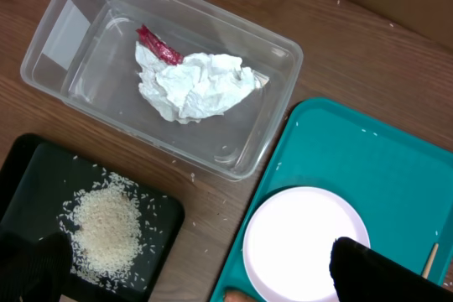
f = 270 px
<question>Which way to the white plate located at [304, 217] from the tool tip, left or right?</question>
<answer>right</answer>
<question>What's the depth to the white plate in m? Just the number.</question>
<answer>0.416</answer>
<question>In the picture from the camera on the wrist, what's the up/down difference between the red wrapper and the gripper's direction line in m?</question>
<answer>0.027 up</answer>
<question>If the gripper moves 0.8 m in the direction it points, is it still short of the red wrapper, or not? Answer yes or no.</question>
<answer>no</answer>
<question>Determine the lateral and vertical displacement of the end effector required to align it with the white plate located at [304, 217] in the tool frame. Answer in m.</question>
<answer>0.157 right, 0.202 down</answer>
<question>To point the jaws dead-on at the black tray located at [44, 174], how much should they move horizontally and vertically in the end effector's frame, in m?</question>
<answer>0.247 left, 0.146 down</answer>
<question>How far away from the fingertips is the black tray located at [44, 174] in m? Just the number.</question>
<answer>0.410</answer>
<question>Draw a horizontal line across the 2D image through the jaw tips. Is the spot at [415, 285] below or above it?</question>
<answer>below</answer>
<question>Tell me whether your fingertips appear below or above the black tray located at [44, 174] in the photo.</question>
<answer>below</answer>
